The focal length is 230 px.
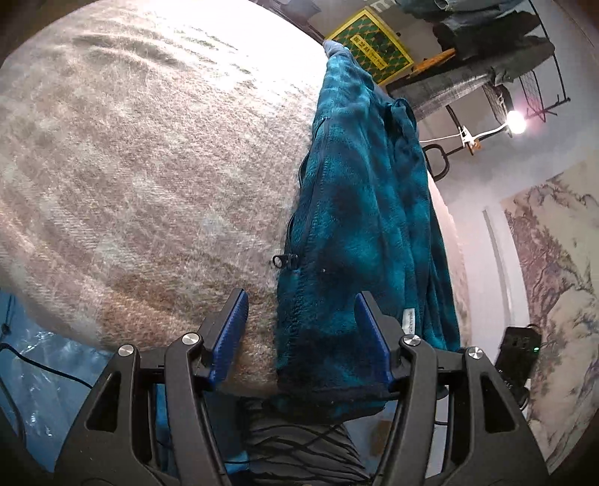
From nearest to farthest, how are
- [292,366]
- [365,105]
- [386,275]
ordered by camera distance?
1. [292,366]
2. [386,275]
3. [365,105]

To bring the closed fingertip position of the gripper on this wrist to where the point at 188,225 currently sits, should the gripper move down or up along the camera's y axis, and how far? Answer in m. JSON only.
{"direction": "up", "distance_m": 0.041}

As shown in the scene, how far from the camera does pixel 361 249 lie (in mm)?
147

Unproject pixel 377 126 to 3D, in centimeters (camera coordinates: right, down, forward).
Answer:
(10.4, -15.0, 27.2)

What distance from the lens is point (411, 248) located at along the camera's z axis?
211 millimetres

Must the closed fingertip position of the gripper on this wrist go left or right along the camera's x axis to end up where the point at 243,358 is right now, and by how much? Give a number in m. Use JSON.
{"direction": "left", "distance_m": 0.030}

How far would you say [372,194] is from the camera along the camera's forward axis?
180 millimetres

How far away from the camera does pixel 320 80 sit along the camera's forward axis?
0.294 meters

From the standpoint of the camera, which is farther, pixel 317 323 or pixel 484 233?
pixel 484 233

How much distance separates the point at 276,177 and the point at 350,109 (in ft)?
0.442

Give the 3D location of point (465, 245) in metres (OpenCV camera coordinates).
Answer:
(0.989, 0.044, 1.127)

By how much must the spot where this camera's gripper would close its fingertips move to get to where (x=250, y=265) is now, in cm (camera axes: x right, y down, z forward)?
(-2.9, -1.8, 0.1)

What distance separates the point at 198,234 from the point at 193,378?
0.075 m

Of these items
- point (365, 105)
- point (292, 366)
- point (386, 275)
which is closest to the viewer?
point (292, 366)

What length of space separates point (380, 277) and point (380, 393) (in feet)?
0.258

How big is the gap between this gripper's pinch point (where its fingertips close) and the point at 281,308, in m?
0.014

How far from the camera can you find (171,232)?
4.23 inches

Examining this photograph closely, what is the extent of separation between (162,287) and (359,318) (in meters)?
0.098

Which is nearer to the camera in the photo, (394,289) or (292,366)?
(292,366)

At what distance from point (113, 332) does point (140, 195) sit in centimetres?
7.1

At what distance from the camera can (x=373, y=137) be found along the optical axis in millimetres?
250

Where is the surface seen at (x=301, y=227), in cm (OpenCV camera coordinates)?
(0.1, -0.6, 14.1)

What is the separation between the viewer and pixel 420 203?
0.241 metres

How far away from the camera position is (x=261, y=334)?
0.121 m

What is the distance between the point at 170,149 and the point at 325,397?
0.167m

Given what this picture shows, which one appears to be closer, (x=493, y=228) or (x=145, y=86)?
(x=145, y=86)

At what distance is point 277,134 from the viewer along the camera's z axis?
0.607 feet
